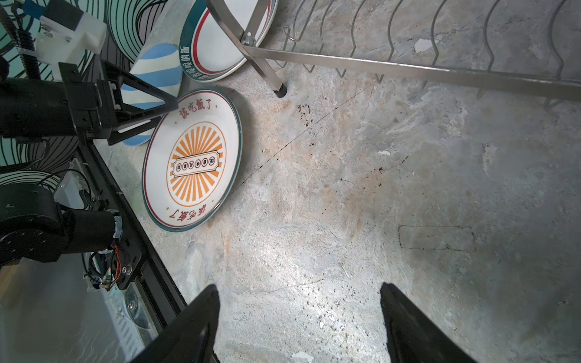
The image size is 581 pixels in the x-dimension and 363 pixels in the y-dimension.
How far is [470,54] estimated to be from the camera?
0.621 feet

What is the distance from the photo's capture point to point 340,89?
9.34 inches

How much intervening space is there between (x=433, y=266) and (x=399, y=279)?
1.14 inches

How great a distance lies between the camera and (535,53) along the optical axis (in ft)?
0.556

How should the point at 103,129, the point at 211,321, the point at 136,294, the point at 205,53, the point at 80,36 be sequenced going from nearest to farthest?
the point at 211,321 < the point at 103,129 < the point at 80,36 < the point at 136,294 < the point at 205,53

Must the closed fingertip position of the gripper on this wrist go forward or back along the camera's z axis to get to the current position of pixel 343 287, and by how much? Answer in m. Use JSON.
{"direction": "forward", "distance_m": 0.102}

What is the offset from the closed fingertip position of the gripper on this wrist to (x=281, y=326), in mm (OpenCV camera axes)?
(-18, 94, 119)

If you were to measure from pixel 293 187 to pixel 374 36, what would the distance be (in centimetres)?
18.5

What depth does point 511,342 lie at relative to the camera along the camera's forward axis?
0.144 meters

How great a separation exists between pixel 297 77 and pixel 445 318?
0.277 metres

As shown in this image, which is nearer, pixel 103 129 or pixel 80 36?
pixel 103 129

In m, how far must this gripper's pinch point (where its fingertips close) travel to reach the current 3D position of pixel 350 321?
0.128

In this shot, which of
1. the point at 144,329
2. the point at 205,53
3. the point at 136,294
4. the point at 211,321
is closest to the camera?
the point at 211,321

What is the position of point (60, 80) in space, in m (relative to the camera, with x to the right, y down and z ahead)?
(-0.260, -0.100, 0.222)

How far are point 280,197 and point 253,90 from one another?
0.510ft

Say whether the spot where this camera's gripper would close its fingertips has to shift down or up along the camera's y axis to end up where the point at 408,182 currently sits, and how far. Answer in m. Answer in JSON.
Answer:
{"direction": "up", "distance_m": 0.047}

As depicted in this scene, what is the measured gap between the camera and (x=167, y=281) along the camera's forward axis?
291 millimetres

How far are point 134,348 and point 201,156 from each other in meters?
0.271

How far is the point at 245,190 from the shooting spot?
0.872 feet

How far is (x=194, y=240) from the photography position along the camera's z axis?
0.941ft

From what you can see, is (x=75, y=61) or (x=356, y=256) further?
(x=75, y=61)

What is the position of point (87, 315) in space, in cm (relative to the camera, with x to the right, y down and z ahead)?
(-36.5, 22.0, 35.1)

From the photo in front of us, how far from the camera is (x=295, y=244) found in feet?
0.735

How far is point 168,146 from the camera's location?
333 mm

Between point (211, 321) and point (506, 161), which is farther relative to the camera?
point (506, 161)

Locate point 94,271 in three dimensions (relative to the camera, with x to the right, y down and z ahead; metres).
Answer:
(-0.361, 0.153, 0.360)

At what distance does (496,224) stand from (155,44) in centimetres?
62.9
